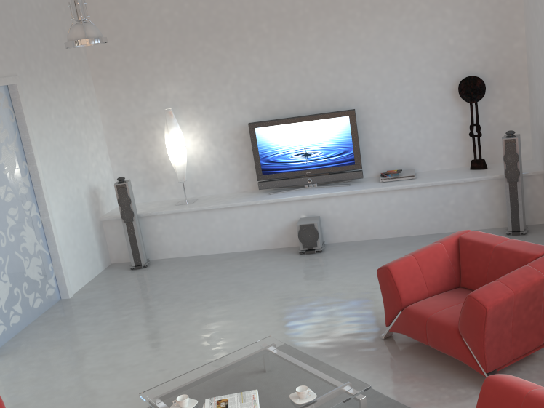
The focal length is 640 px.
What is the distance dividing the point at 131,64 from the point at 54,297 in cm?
315

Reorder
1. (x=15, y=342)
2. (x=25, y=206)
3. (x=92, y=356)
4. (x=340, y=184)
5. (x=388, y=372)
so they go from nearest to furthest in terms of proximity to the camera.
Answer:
1. (x=388, y=372)
2. (x=92, y=356)
3. (x=15, y=342)
4. (x=25, y=206)
5. (x=340, y=184)

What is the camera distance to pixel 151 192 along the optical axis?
893 cm

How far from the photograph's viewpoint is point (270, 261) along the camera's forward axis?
7692 millimetres

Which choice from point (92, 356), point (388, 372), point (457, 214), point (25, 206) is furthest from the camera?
point (457, 214)

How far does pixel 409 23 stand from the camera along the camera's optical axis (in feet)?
25.4

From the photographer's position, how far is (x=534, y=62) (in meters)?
7.14

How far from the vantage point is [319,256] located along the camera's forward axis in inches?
299

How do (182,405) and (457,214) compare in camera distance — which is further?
(457,214)

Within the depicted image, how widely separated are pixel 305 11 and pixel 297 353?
478cm

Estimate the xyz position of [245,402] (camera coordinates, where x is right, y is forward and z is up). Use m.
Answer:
(-0.17, 4.03, -1.24)

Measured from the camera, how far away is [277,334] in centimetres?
568

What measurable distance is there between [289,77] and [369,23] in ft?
3.88

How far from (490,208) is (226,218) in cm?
322

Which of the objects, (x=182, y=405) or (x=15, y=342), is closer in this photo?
(x=182, y=405)

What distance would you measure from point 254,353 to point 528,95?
498cm

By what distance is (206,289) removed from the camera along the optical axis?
7.09 metres

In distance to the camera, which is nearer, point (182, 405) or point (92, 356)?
point (182, 405)

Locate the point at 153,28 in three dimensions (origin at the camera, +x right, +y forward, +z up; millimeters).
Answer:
(-1514, 8344, 2248)

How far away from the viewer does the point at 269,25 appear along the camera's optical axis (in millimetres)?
8056

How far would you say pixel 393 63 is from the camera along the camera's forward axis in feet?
25.9

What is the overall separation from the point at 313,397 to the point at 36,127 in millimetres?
4823

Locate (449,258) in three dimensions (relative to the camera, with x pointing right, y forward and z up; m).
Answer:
(1.43, 5.15, -0.44)
